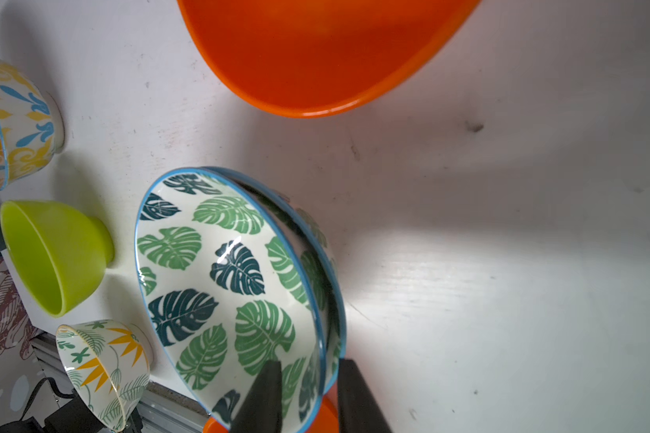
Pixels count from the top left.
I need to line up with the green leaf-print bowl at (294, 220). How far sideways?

Left 0.005 metres

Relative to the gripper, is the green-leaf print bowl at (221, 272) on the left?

Yes

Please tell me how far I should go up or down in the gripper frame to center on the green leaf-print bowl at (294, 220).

Up 0.046 metres

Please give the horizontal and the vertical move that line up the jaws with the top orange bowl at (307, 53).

Left 0.001 metres and up 0.098 metres

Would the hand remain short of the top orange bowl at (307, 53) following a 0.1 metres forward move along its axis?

No

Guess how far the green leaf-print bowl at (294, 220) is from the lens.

0.095 metres

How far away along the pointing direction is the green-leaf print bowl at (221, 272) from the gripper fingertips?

0.074 metres

